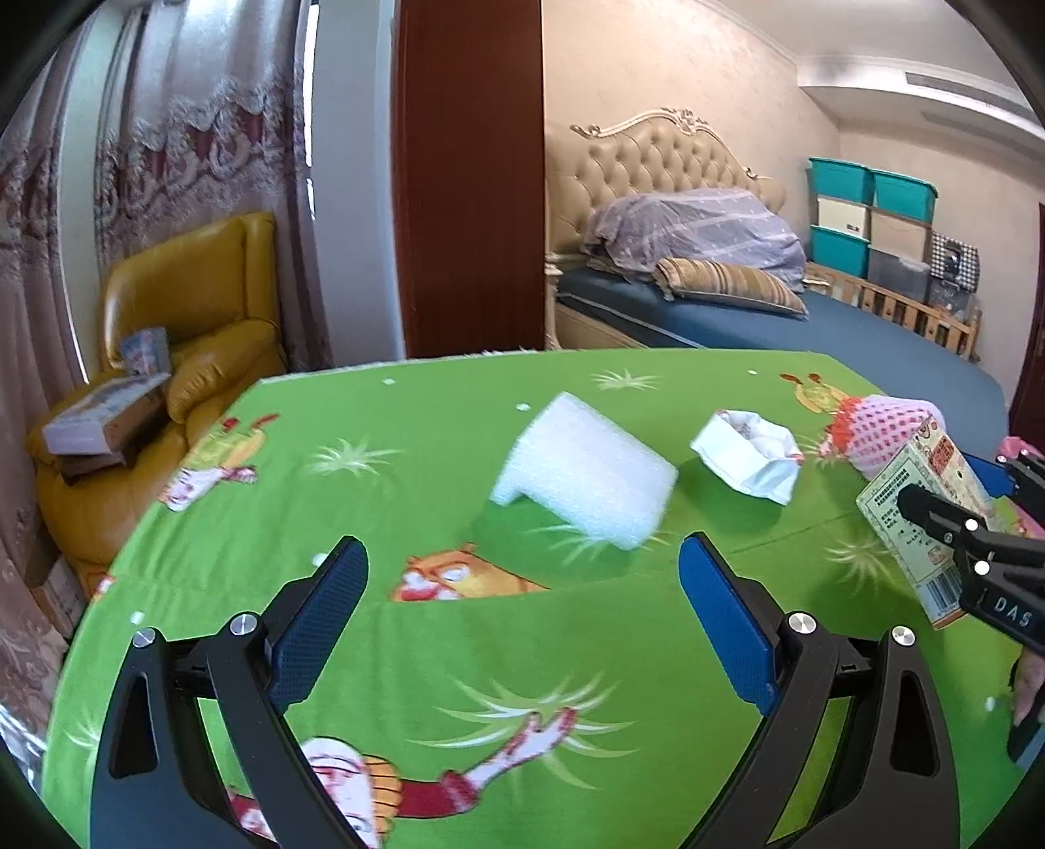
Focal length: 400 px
Question: How far would I have to move to get from the white foam block located at <586, 469> to the cloth located at <390, 455> in a straight line? [metres]
Answer: 0.156 m

Question: the white foam block located at <586, 469> broader than 0.08 m
Yes or no?
Answer: No

Question: how far between the white plastic wrapper located at <756, 455> and the blue cover located at <618, 307>
[metres]
Answer: 1.398 m

Question: Can you see whether the blue cover located at <618, 307> or the cloth located at <390, 455> is farther from the camera?
Answer: The blue cover

Question: From where this photo was taken, how far away is the yellow armchair? [metres]
Answer: 0.994 m

